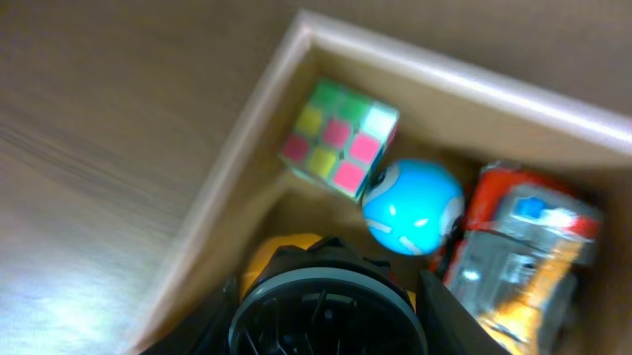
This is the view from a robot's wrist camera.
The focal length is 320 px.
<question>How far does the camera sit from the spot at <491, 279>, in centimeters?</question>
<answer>Somewhere near 15.2 cm.</answer>
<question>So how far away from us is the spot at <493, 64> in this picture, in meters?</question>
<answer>Roughly 0.245 m from the viewpoint.</answer>
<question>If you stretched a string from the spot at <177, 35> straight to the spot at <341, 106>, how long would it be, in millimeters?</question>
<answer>Around 204 mm.</answer>
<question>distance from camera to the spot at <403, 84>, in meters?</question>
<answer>0.172 m or so.</answer>
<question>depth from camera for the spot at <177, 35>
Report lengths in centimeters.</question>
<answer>About 30.5 cm.</answer>
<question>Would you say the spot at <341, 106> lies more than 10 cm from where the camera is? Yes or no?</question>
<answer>Yes</answer>
